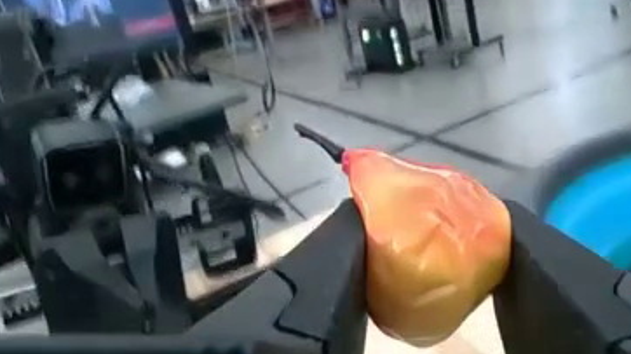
- what's the real distance the surface at (152, 124) to the surface at (473, 115)
I need it in feet. Just the number.
= 9.8
- What's the distance from my viewpoint to the surface at (473, 115)? I need it in feet. Just the number.
= 12.0
- How much distance separates the camera from the surface at (537, 25)? I need it in feet. Just the number.
= 17.0
- What's the depth to the surface at (466, 67)? I need it in feet. Just the number.
= 15.6
